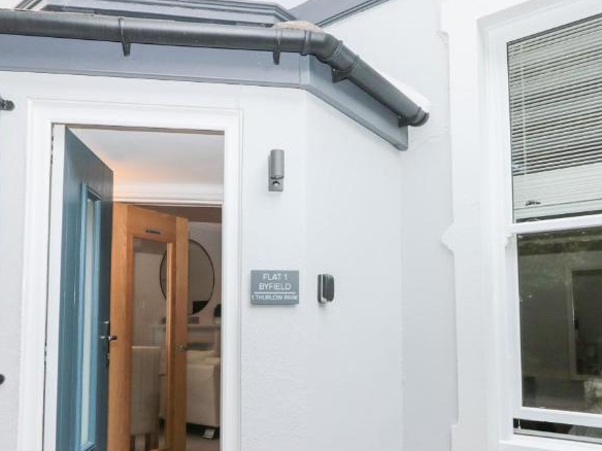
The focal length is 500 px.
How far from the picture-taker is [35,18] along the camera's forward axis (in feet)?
7.01

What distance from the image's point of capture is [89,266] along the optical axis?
2.88m

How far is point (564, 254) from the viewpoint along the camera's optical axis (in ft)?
8.51

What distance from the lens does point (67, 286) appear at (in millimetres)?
2458

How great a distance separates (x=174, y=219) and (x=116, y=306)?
3.27 ft

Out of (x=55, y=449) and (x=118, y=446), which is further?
(x=118, y=446)

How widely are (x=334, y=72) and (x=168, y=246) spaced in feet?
7.55

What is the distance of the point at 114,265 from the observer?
3651 mm

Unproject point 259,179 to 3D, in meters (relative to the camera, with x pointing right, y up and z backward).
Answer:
(-0.19, 0.19, -2.32)

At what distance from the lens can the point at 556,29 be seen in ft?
9.13

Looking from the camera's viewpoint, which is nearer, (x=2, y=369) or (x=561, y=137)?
(x=2, y=369)

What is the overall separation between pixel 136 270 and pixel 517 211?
2778 mm

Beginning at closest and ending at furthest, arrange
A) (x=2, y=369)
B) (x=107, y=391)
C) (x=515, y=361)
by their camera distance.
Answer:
(x=2, y=369) < (x=515, y=361) < (x=107, y=391)

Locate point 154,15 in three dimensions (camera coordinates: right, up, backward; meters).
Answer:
(-0.97, 1.34, -3.48)

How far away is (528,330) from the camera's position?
2615 mm

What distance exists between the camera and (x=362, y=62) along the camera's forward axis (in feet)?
8.13

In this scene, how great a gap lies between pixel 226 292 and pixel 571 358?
5.77 ft

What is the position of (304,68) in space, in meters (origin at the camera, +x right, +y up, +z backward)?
(0.01, 0.69, -2.40)

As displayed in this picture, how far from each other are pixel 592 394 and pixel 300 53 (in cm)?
214

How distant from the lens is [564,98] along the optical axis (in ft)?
8.88

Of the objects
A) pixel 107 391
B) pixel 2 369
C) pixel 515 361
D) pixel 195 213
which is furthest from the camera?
pixel 195 213

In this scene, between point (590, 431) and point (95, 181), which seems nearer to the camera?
point (590, 431)

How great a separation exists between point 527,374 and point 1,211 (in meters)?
2.64
